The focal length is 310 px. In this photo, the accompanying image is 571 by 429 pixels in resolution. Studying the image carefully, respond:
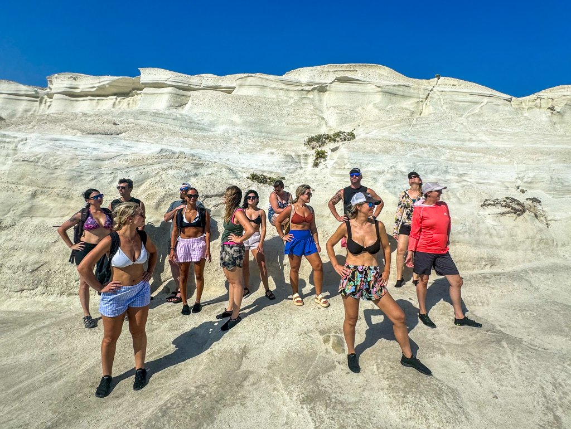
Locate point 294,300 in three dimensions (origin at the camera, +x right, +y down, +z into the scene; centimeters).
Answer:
(16, 152, 556)

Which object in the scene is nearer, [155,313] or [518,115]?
[155,313]

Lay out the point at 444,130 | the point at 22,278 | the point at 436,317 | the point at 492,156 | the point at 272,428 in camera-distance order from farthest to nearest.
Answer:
the point at 444,130
the point at 492,156
the point at 22,278
the point at 436,317
the point at 272,428

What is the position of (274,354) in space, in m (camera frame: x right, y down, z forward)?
(-0.15, 1.89, 4.23)

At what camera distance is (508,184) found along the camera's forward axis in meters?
9.41

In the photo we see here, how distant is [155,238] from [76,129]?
5.75m

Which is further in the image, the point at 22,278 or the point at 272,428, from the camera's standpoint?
the point at 22,278

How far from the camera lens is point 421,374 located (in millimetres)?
3621

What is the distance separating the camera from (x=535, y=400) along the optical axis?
3326mm

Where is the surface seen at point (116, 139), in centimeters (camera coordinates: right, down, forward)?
(-559, -251, 1038)

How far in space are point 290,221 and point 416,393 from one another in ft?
10.6

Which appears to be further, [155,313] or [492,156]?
[492,156]

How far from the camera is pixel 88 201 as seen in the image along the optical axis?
5.39 metres

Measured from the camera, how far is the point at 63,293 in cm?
691

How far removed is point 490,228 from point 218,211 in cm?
676

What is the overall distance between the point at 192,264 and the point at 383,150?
299 inches

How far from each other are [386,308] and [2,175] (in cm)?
960

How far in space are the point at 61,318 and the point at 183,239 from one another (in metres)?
2.84

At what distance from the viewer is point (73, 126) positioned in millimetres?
10531

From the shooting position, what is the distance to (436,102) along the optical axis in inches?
589

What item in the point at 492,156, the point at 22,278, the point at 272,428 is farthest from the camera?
the point at 492,156

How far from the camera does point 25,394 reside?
3.91m

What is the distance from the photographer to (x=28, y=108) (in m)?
23.8
